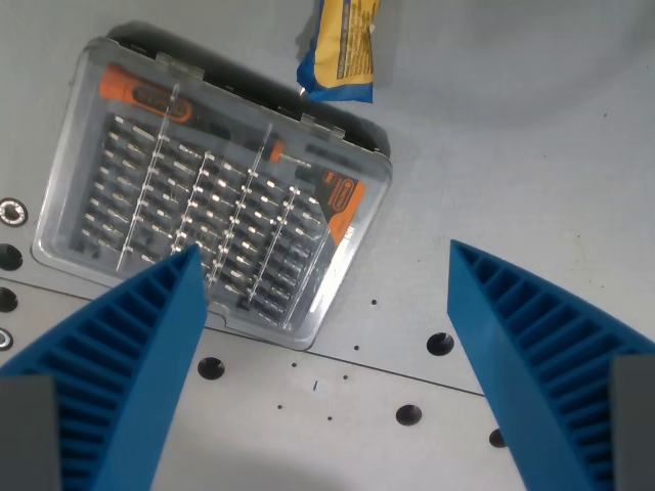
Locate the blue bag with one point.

(342,49)

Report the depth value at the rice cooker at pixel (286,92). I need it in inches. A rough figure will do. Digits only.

not visible

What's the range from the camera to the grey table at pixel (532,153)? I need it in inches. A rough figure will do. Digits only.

14

